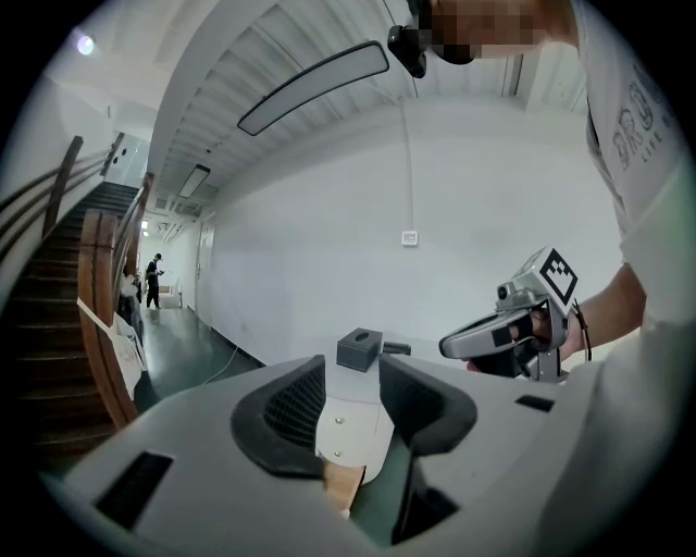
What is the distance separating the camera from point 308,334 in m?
1.252

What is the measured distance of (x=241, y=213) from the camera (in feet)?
6.129

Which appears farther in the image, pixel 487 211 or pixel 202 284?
pixel 202 284

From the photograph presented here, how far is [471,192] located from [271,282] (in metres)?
1.724

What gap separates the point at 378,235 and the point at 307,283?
661 mm

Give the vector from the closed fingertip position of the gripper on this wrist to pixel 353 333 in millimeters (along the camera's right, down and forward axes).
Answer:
(15, 196, 582)

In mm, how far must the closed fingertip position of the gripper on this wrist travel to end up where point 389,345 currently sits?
615

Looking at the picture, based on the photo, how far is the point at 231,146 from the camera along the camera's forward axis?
145.5cm

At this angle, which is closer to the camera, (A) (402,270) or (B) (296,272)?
(A) (402,270)

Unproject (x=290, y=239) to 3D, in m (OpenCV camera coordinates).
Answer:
(-0.508, -0.323, 1.382)

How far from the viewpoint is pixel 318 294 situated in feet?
4.006

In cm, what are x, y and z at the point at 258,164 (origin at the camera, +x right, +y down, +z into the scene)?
(-122.1, -151.3, 180.2)

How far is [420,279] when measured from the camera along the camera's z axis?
90.5cm

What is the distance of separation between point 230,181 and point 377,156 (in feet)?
8.758

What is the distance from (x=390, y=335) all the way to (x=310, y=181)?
55.15 inches

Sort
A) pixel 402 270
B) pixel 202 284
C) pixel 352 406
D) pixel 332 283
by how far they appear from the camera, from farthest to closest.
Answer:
1. pixel 202 284
2. pixel 332 283
3. pixel 402 270
4. pixel 352 406

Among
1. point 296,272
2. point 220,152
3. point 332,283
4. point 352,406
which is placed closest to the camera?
point 352,406

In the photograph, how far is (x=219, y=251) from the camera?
7.107ft

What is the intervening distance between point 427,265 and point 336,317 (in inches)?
27.24

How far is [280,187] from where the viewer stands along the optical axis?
1.512 m

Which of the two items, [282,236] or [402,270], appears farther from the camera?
[282,236]

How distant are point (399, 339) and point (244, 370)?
5.458 feet

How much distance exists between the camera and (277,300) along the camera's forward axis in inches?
56.33

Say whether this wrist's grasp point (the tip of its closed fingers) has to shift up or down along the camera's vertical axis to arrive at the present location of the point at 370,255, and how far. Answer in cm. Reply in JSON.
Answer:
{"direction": "up", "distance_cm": 19.1}

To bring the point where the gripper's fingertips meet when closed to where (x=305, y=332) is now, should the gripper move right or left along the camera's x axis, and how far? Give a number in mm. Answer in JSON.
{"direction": "left", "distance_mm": 362}

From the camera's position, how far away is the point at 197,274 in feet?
9.136

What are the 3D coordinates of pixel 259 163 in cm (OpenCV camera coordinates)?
(-120.0, -151.9, 179.0)
